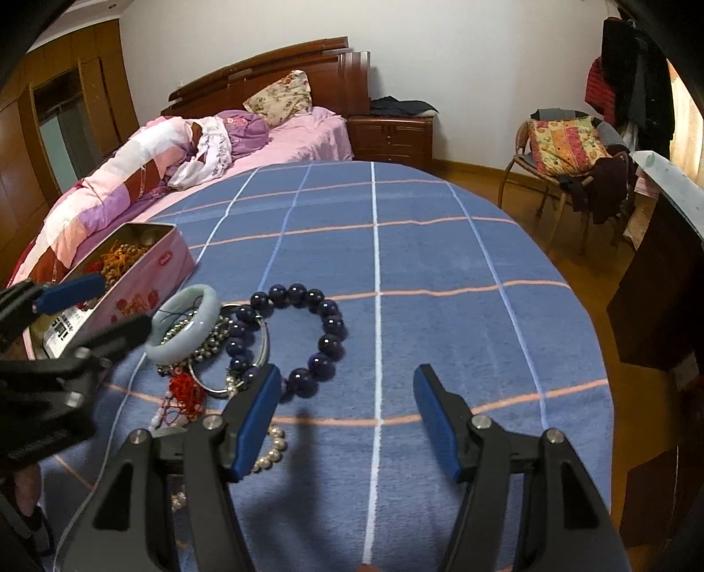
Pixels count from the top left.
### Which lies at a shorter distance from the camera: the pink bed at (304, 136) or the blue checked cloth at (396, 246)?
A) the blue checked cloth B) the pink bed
A) the blue checked cloth

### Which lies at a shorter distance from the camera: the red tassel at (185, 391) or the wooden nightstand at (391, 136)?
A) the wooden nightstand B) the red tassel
B) the red tassel

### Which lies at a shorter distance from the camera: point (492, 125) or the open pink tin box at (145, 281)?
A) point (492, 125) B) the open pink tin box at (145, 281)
B) the open pink tin box at (145, 281)

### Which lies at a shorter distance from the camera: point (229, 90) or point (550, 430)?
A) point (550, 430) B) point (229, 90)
A) point (550, 430)

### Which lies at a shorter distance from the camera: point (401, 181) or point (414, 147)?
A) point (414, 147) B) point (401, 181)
B) point (401, 181)

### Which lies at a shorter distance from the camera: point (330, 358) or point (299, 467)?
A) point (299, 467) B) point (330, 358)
A) point (299, 467)

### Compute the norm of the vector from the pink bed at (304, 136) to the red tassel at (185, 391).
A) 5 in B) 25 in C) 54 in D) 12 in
C) 54 in

